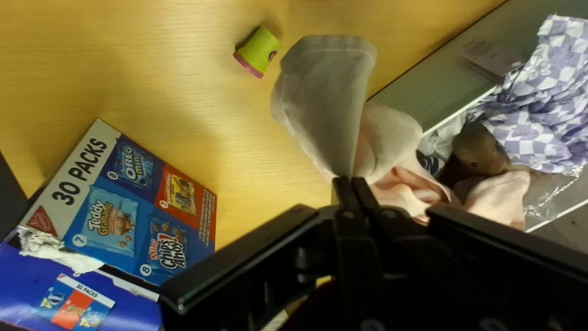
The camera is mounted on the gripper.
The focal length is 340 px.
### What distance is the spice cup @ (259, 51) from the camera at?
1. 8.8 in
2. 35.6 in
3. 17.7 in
3

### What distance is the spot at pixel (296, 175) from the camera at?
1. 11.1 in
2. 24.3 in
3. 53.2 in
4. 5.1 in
2

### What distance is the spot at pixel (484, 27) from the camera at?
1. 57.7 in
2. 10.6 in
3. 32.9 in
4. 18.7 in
4

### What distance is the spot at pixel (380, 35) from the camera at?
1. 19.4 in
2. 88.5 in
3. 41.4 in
1

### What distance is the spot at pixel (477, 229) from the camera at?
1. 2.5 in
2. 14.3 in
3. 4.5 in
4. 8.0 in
3

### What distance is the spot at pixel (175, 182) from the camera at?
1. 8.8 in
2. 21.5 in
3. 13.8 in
2

